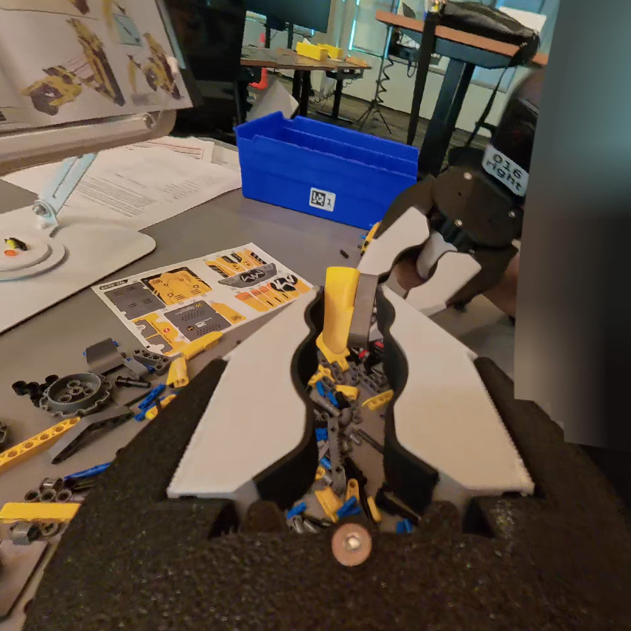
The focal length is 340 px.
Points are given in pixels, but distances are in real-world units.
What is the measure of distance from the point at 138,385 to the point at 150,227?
268 millimetres

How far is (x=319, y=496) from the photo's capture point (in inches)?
8.91

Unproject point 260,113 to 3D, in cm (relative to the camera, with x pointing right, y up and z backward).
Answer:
(-46.1, 179.7, -320.1)

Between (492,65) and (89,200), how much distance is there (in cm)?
162.4

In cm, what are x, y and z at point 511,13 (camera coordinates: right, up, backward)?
(116.0, 176.9, -194.0)

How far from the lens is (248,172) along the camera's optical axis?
22.28 inches

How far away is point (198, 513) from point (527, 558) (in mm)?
53

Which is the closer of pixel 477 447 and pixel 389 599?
pixel 389 599

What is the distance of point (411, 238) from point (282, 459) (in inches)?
7.89

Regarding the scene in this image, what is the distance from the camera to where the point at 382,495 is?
8.96 inches

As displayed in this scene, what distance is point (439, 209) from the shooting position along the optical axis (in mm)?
240

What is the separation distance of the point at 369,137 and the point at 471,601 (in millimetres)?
742

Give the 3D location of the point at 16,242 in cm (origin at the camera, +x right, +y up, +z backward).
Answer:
(-28.8, 7.1, -37.7)

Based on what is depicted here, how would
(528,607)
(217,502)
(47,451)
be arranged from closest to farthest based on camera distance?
(528,607) → (217,502) → (47,451)

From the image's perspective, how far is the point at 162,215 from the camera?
506 mm

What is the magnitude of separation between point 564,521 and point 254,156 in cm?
57.9

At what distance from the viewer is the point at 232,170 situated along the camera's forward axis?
0.668 meters

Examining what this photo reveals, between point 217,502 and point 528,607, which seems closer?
point 528,607

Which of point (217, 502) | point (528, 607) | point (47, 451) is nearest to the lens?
point (528, 607)

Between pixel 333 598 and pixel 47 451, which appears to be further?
pixel 47 451

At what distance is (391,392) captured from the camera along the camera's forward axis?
0.297m

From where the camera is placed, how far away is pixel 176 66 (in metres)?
0.389

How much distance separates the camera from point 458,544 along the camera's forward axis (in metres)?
0.049
